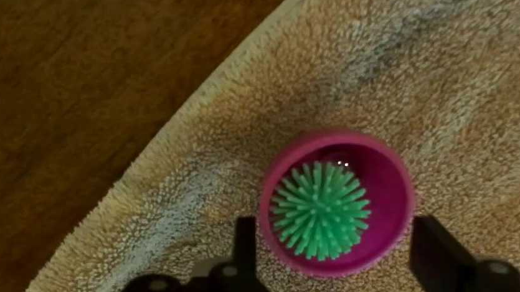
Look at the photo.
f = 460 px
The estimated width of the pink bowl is 2 in.
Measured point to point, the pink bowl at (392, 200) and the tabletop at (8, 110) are 6 in apart.
